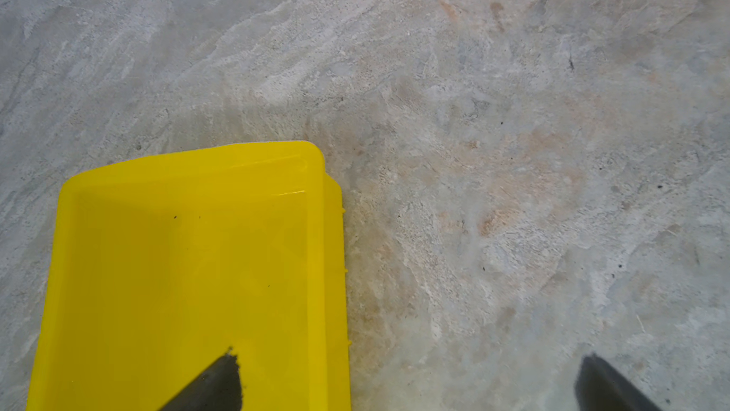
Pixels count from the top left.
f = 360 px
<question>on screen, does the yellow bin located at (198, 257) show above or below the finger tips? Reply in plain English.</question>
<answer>The yellow bin located at (198, 257) appears above the finger tips in the 2D image.</answer>
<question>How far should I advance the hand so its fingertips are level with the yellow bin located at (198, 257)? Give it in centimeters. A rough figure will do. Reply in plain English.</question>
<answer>Counting only the direction the gripper points, the yellow bin located at (198, 257) is ahead of the jaw tips by 17 cm.</answer>
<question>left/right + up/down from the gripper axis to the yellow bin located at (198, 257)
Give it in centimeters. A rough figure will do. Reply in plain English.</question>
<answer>The in-plane displacement from the gripper axis to the yellow bin located at (198, 257) amounts to 17 cm left and 10 cm down.</answer>
